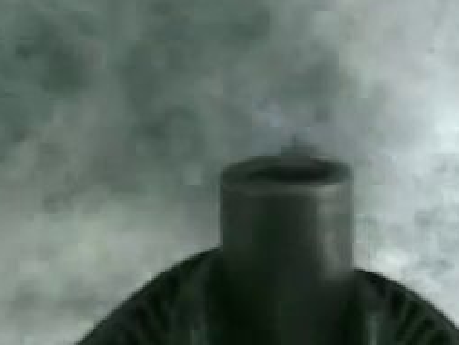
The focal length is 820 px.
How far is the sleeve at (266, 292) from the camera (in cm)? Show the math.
Real size ~ 2.2 cm
Edge pixels: (207, 292), (363, 292)
Size in the image = 363 - 207 = 156 px
Distance from the camera = focal length * real size / size in the image = 820 * 2.2 / 156 = 11.6 cm
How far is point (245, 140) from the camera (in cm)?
13.3
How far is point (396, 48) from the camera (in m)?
0.133
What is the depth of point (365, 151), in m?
0.135
